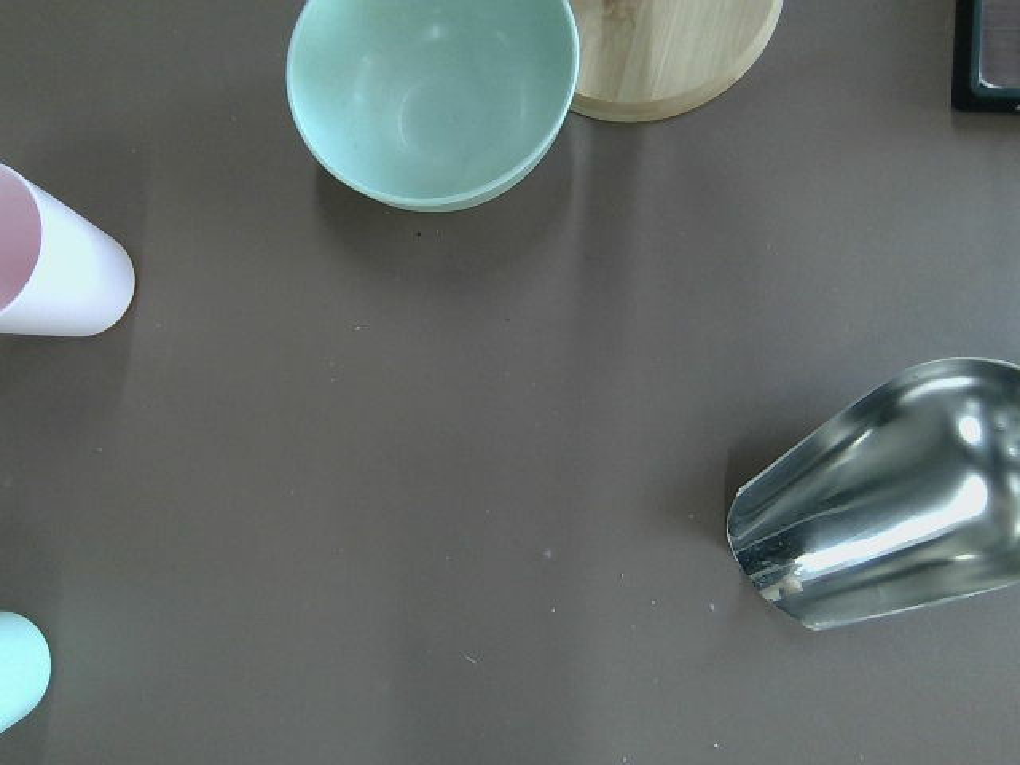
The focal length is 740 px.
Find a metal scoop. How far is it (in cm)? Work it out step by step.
Location: (885, 501)
Endpoints: (860, 399), (911, 608)
Size in pixels = √((911 − 860)² + (608 − 399)²) = 215 px
Real size ≈ 9.1 cm
Distance = focal length × real size / size in pixels = 740 × 9.1 / 215 = 31.3 cm
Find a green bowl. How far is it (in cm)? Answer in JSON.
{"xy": [432, 98], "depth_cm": 37.8}
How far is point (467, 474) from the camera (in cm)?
36.6
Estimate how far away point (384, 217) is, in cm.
38.5
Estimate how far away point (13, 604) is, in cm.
38.5
